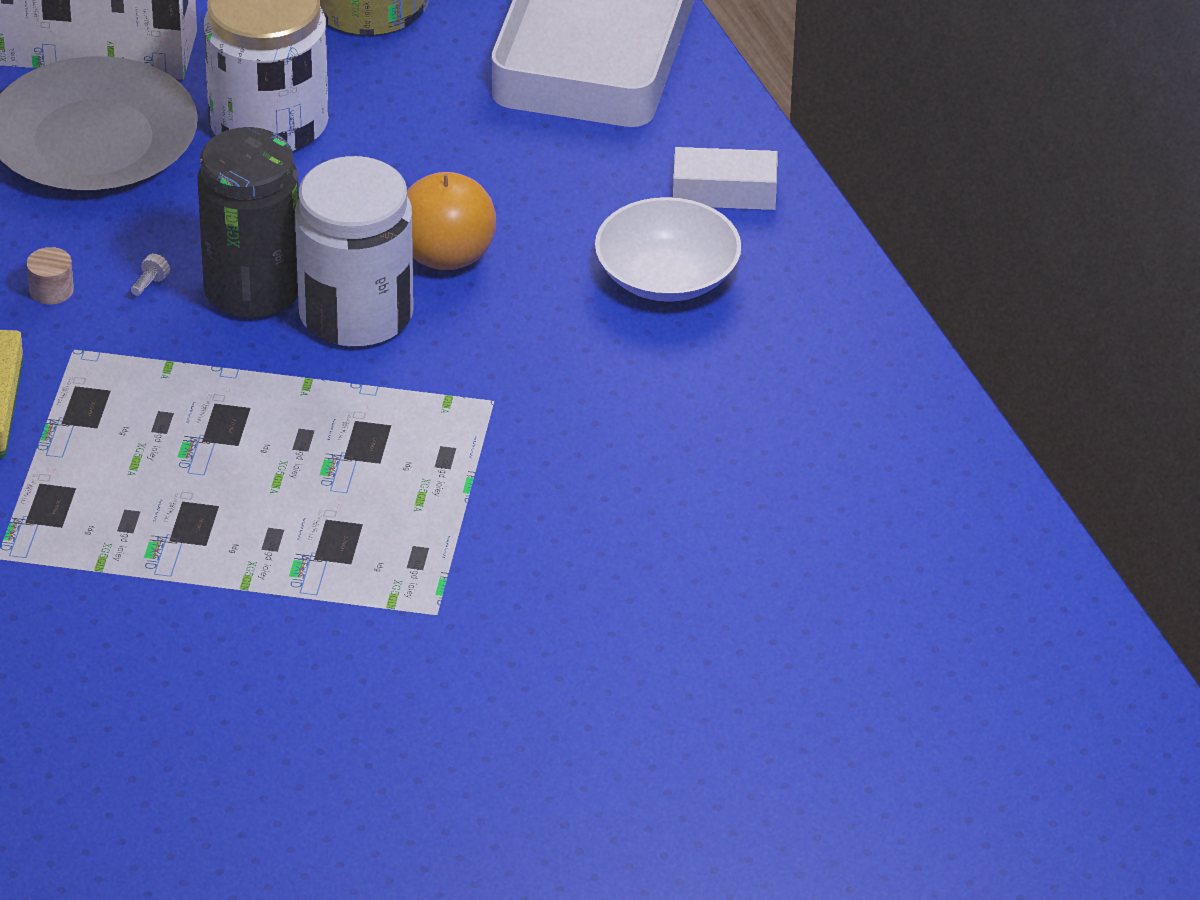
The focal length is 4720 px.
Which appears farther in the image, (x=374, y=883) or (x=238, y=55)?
(x=238, y=55)

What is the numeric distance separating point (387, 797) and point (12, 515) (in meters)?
0.361

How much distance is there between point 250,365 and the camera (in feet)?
10.720

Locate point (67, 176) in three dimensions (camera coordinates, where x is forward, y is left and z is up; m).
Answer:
(3.396, 0.383, 0.197)

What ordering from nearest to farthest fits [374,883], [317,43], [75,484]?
[374,883] → [75,484] → [317,43]

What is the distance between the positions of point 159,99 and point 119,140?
4.8 cm

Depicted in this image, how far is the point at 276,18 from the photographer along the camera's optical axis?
336.7cm

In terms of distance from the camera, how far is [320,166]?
127.79 inches

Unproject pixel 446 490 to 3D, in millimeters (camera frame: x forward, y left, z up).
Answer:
(3179, 103, -27)

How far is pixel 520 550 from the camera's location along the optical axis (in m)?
3.139

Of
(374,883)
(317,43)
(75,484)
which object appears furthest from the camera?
(317,43)

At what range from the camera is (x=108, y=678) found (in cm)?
304.8

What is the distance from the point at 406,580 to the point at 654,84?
51.4 cm

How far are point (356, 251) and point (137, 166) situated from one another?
26.4 cm

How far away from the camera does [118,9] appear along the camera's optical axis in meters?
3.454

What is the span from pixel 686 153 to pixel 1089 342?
363mm

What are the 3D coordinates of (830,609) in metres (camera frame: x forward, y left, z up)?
(3.103, -0.152, -0.105)

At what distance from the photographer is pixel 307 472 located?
3.190m

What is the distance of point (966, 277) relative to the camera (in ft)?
12.242

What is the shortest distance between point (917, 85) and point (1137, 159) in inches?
14.77

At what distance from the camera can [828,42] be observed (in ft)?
12.696

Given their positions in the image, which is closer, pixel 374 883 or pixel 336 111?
pixel 374 883
